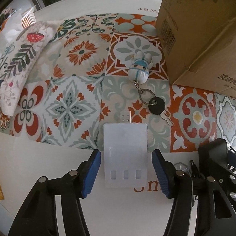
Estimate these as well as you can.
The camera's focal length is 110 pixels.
Of the two, point 90,110 and the translucent white plastic usb case at 125,154, the one nearest the camera is the translucent white plastic usb case at 125,154.
Measured from the camera, point 190,156 is 12.7 centimeters away.
Relative to point 98,139, point 119,33 is further back by 2.6 centimeters.
The straight-line distance between the translucent white plastic usb case at 125,154 and point 98,139 is 4.0 centimeters.
